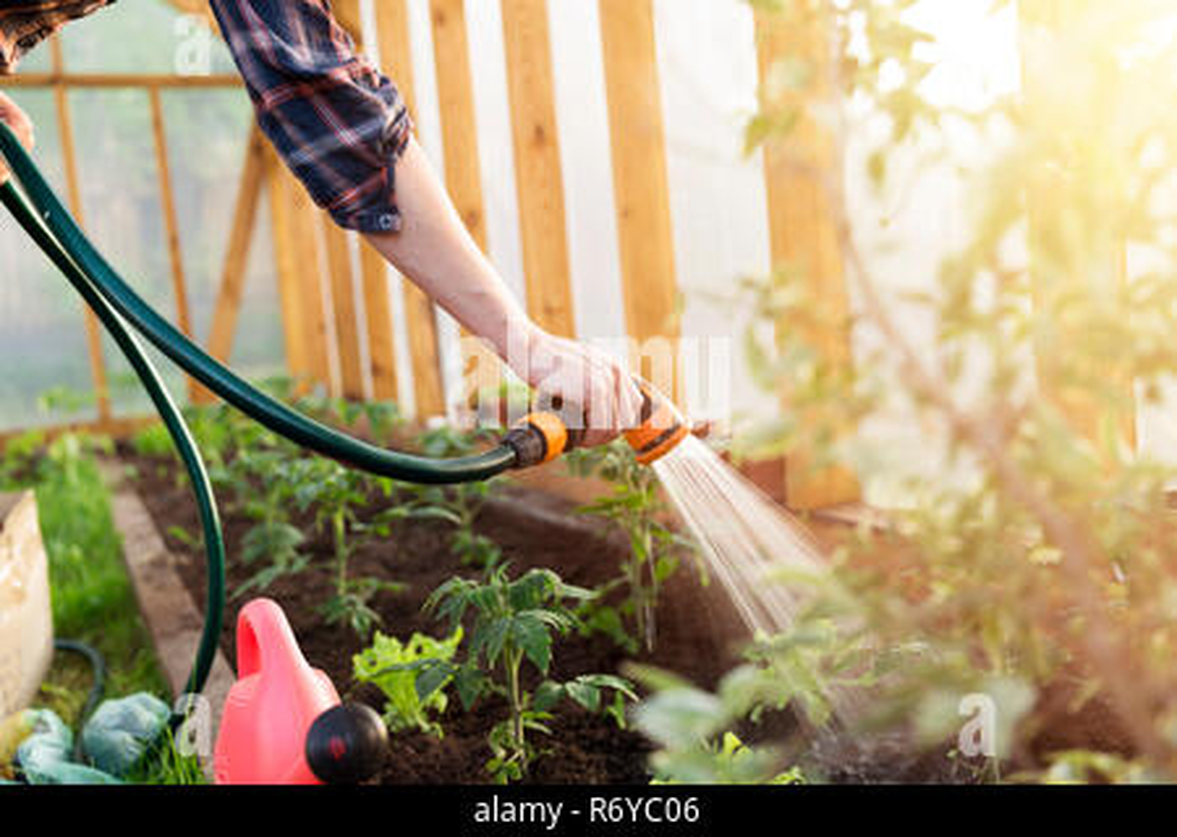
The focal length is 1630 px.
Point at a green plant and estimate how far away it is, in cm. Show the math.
Position in the image: (513, 647)
Endpoints: (490, 571), (540, 754)
Apparent size = sqrt((540 - 490)^2 + (754 - 571)^2) = 190 px
Physical size: about 22.3 cm
Depth = focal length * physical size / apparent size = 1630 * 22.3 / 190 = 191.3 cm
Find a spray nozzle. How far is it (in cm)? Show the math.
Position in the image: (563, 438)
Endpoints: (506, 443), (686, 422)
Apparent size = sqrt((686 - 506)^2 + (443 - 422)^2) = 181 px
Physical size: about 19.6 cm
Depth = focal length * physical size / apparent size = 1630 * 19.6 / 181 = 176.5 cm
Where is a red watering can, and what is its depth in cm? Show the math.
Position in the image: (289, 715)
Endpoints: (239, 615), (338, 783)
Apparent size = sqrt((338 - 239)^2 + (783 - 615)^2) = 195 px
Physical size: about 20.2 cm
Depth = focal length * physical size / apparent size = 1630 * 20.2 / 195 = 168.9 cm
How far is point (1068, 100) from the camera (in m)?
1.229
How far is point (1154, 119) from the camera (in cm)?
126.3
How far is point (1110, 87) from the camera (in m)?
1.238
